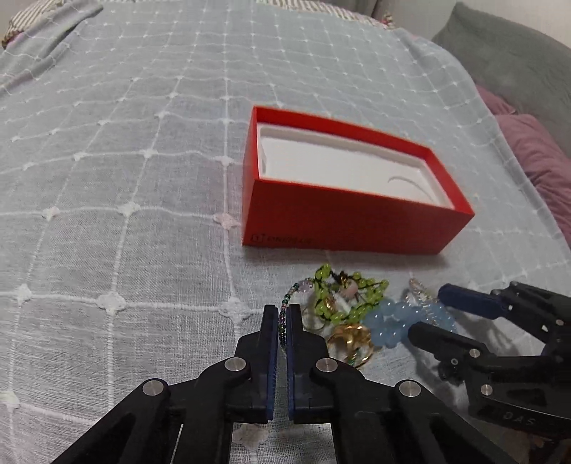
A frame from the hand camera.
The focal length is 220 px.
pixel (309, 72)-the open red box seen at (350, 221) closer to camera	open red box seen at (350, 221)
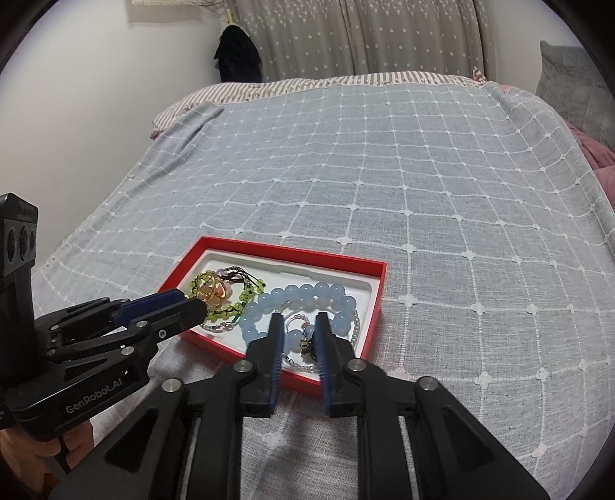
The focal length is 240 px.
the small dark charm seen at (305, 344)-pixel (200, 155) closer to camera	small dark charm seen at (305, 344)
